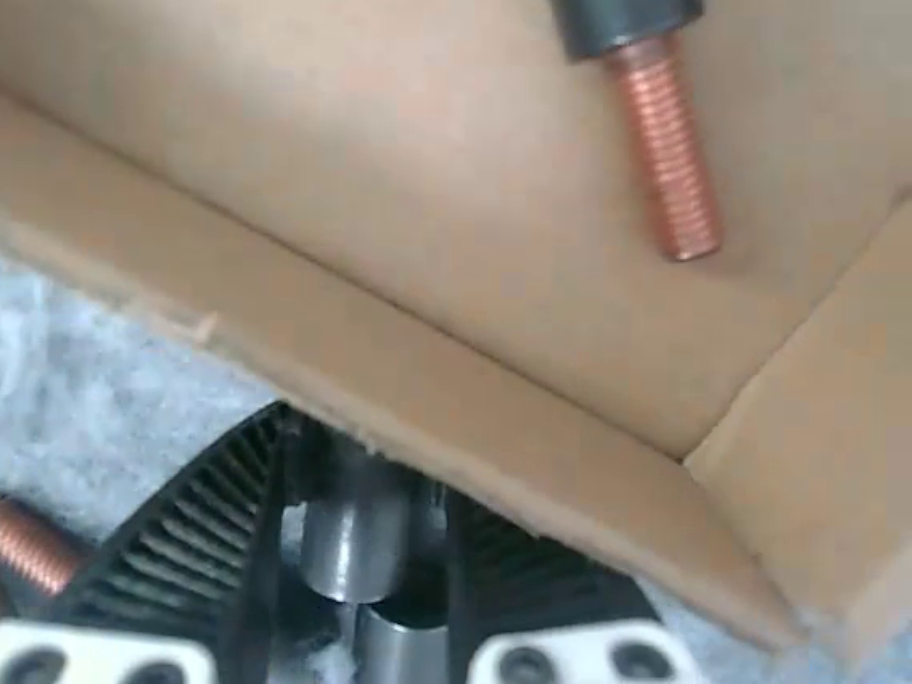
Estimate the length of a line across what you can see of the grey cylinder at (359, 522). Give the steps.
Real size ~ 1.6 cm
Edges: (308, 512), (410, 532)
Size in pixels = sqrt((410 - 308)**2 + (532 - 512)**2) = 104 px
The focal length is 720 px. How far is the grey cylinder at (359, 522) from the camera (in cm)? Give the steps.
Depth = focal length * real size / size in pixels = 720 * 1.6 / 104 = 11.1 cm
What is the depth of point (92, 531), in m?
0.127
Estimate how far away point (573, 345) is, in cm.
11.2
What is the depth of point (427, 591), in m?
0.117
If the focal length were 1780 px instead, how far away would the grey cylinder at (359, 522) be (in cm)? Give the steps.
Depth = focal length * real size / size in pixels = 1780 * 1.6 / 104 = 27.4 cm
